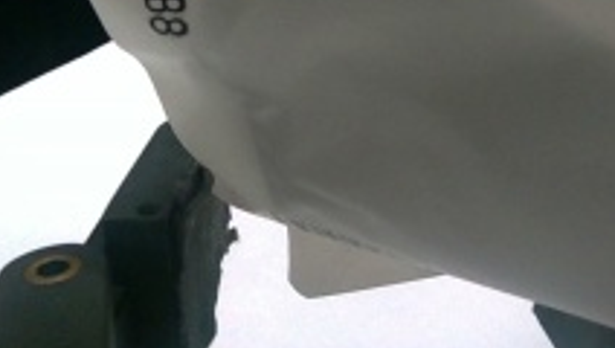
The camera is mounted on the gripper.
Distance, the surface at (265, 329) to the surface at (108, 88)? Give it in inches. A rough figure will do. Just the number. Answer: 10
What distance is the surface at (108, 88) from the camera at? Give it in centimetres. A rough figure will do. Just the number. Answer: 42
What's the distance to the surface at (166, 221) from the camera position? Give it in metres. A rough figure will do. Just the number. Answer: 0.08
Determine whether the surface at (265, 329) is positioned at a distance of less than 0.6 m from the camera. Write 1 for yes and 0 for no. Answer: 1
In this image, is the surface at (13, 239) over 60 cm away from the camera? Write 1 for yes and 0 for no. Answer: 0
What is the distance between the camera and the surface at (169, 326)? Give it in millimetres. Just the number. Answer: 82
